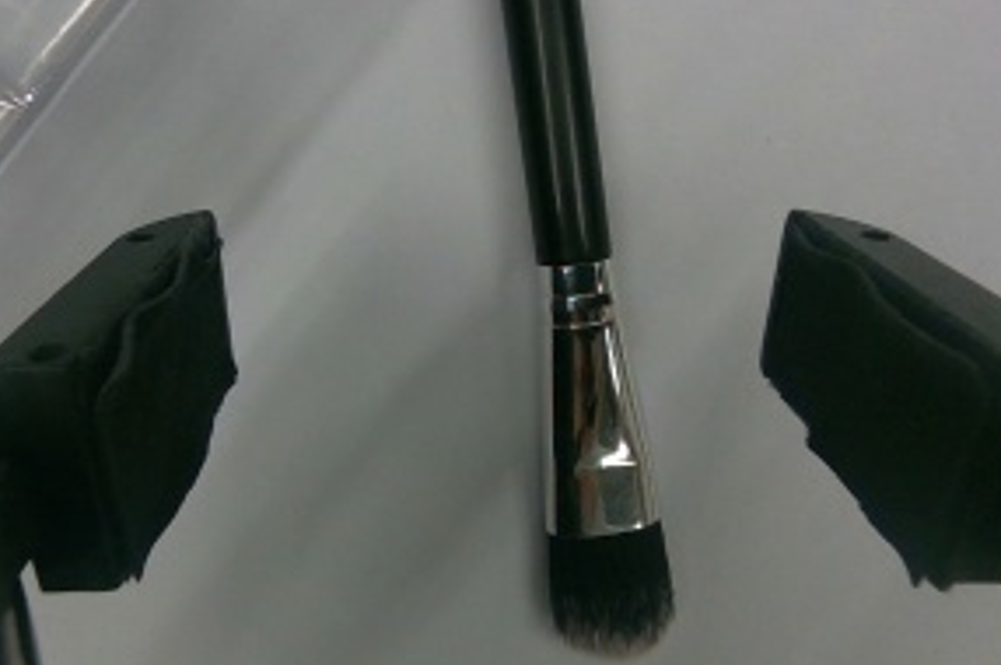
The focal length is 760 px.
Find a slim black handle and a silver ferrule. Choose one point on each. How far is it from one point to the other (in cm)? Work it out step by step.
Slim black handle: at (568, 229), depth ≈ 11.8 cm
Silver ferrule: at (600, 470), depth ≈ 12.4 cm
Difference across the image ≈ 3.9 cm
Depth difference = 12.4 − 11.8 = 0.6 cm
Total distance = √(difference across the image² + depth difference²) = √(3.9² + 0.6²) = 3.9 cm
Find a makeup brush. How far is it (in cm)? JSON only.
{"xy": [603, 537], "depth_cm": 12.6}
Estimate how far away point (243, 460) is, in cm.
13.0
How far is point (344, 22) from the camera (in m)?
0.123
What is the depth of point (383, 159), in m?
0.125
